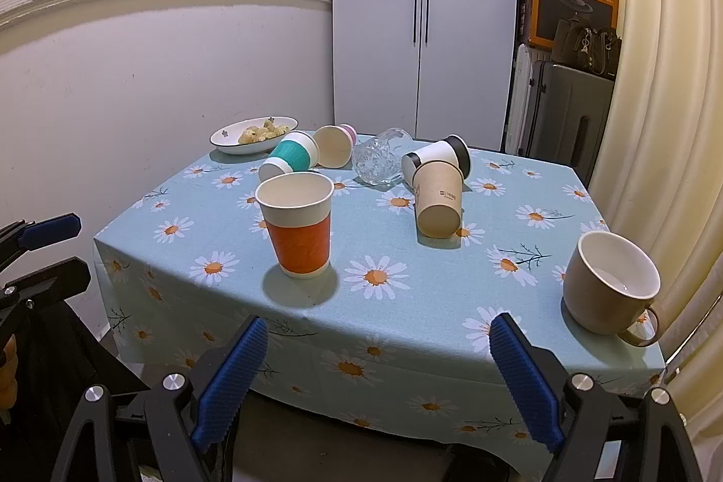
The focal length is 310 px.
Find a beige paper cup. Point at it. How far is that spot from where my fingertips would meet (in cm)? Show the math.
Where the fingertips would meet: at (378, 322), depth ≈ 12.9 cm
Beige paper cup: at (437, 179), depth ≈ 37.5 cm
Ahead = object depth - fingertip depth = 37.5 - 12.9 = 24.6 cm
Right of the fingertips ≈ 7.4 cm
Down from the fingertips ≈ -10.6 cm
Straight-line distance = √(ahead² + right² + down²) = √(24.6² + 7.4² + (-10.6)²) = 27.8 cm
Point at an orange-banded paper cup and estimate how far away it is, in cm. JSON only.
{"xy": [291, 228], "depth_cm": 27.2}
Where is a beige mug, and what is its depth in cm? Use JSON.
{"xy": [608, 271], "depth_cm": 28.3}
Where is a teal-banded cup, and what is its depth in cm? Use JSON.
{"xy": [296, 152], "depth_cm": 46.4}
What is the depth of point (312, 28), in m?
1.37
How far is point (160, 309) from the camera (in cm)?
36.5
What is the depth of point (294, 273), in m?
0.31
